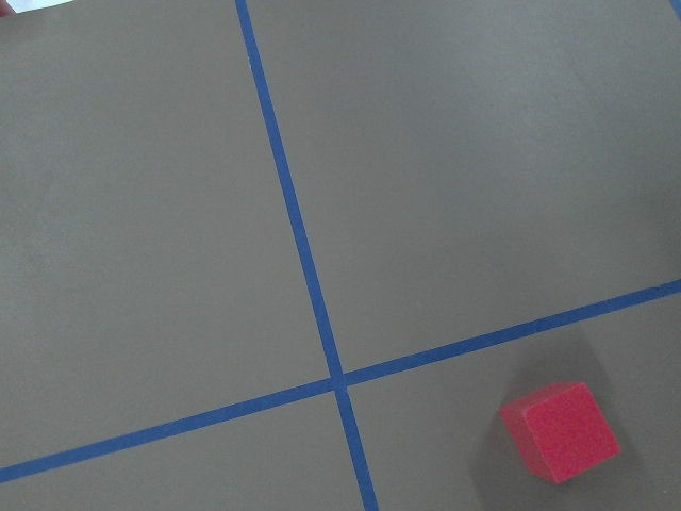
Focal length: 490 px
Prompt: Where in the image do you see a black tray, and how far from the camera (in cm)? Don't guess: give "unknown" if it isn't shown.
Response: unknown

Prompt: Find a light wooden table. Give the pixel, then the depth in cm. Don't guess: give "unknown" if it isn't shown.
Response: unknown

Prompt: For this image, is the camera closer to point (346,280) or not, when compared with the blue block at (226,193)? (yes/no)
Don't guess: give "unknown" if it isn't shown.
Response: unknown

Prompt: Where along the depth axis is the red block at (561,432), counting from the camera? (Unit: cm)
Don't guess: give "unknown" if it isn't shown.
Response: approximately 32.6 cm

